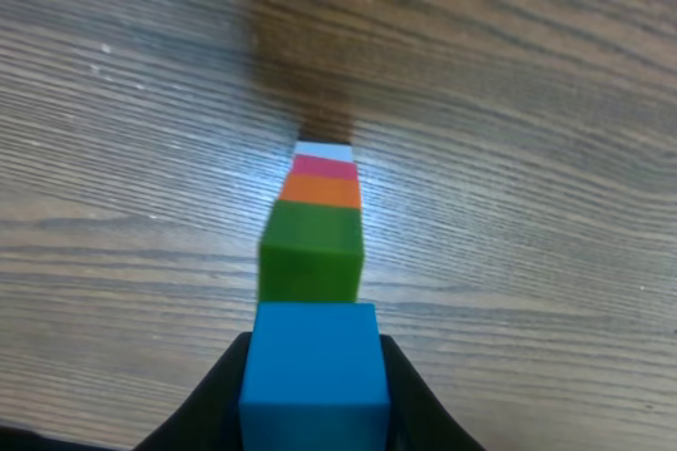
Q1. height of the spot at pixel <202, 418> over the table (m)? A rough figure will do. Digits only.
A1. 0.14

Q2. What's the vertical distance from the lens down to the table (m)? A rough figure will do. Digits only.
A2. 0.19

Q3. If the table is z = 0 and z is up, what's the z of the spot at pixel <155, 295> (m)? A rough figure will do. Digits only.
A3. 0.00

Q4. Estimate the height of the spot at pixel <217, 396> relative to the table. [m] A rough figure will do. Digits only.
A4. 0.14

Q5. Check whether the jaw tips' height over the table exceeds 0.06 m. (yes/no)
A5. Yes

